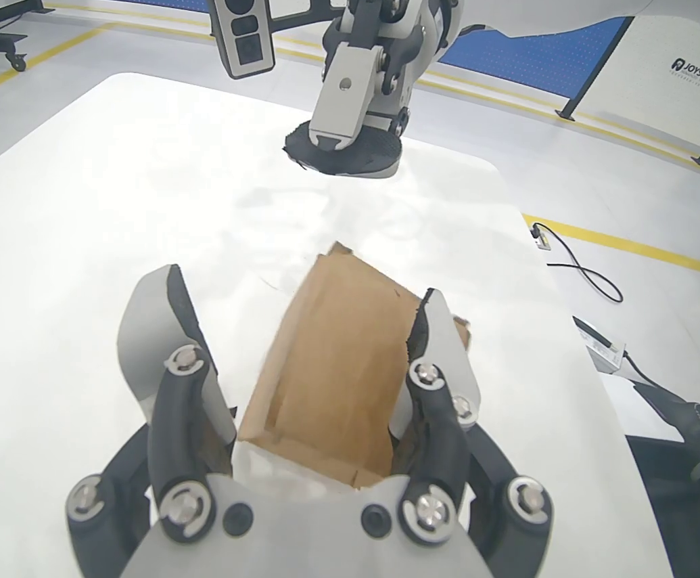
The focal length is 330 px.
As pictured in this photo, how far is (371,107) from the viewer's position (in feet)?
0.566

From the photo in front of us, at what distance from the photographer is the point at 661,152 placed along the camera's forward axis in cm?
287.7

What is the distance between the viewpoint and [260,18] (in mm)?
192

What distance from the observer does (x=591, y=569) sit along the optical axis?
0.638 feet

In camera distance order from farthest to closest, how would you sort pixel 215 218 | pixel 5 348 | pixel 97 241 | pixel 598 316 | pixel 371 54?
pixel 598 316, pixel 215 218, pixel 97 241, pixel 5 348, pixel 371 54

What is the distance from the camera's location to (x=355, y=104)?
0.474 ft

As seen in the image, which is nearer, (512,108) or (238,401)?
(238,401)

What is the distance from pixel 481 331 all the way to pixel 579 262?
1552 millimetres

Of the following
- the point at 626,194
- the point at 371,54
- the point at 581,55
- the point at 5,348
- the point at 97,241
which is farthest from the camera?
the point at 581,55

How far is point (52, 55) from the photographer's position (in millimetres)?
1691

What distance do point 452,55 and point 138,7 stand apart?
2.520 m

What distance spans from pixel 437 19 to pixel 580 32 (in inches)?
129.46

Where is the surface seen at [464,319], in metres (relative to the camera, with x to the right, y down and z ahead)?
(0.102, 0.027, 0.299)

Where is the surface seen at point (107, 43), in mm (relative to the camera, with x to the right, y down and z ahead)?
(-1648, -1697, 1945)

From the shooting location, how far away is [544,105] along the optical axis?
2.890m

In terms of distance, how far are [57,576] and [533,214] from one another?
198.8 cm

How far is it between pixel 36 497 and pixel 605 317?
1.669 metres

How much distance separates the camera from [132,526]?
62 millimetres

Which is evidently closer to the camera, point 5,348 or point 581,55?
point 5,348

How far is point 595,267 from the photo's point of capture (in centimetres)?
154.0

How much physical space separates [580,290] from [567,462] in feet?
4.657

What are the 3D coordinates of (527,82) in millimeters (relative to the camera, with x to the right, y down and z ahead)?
(1466, -1707, 2763)

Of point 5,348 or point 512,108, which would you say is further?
point 512,108
